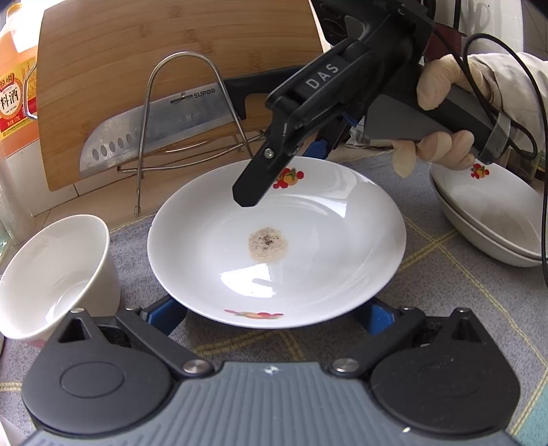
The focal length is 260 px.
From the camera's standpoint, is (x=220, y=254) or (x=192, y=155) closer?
(x=220, y=254)

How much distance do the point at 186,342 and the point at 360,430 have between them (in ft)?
0.39

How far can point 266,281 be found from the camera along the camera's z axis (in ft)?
0.51

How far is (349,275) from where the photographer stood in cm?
14.9

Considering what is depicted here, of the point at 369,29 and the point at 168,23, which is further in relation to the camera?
the point at 168,23

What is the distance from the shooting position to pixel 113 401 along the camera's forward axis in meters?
0.04

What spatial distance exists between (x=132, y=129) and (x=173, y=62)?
3.23 inches

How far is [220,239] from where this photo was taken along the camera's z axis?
18.3 centimetres

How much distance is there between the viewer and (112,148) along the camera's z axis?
0.678 feet

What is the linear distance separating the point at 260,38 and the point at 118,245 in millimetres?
268

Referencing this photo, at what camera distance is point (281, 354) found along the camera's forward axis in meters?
0.13

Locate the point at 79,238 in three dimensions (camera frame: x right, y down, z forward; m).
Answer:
(-0.143, 0.006, 0.151)

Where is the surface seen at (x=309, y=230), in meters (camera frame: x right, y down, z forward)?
(0.028, 0.000, 0.188)

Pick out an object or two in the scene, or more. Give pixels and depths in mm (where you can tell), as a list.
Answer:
- wire rack [184,113]
- bottle [13,103]
- grey checked cloth [445,309]: 136 mm
- white plate [308,240]: 181 mm
- knife [164,127]: 220 mm
- cutting board [171,40]: 201 mm

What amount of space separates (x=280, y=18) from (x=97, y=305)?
0.34 metres

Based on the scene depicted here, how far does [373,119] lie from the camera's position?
0.15m

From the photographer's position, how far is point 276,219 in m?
0.20
